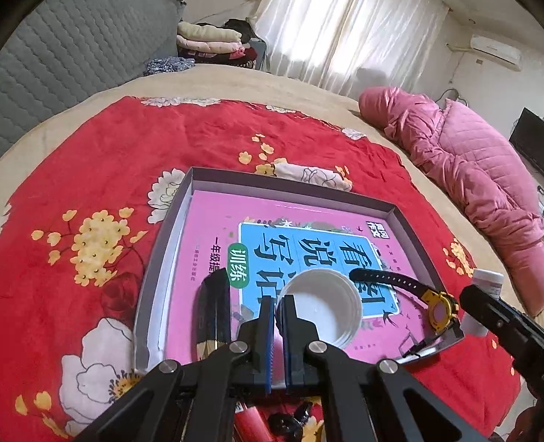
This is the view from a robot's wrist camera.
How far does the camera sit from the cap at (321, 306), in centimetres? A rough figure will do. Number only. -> 12
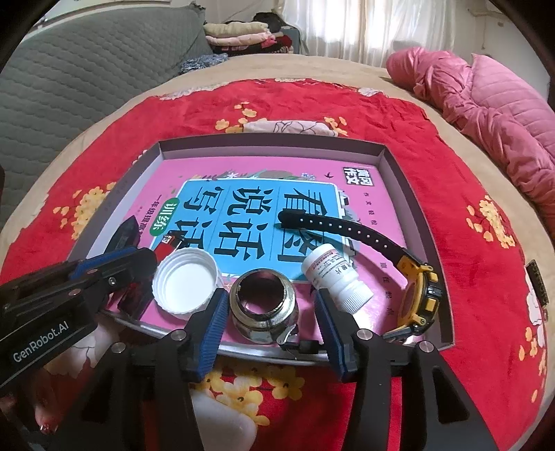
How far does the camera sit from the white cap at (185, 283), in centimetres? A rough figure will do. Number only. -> 14
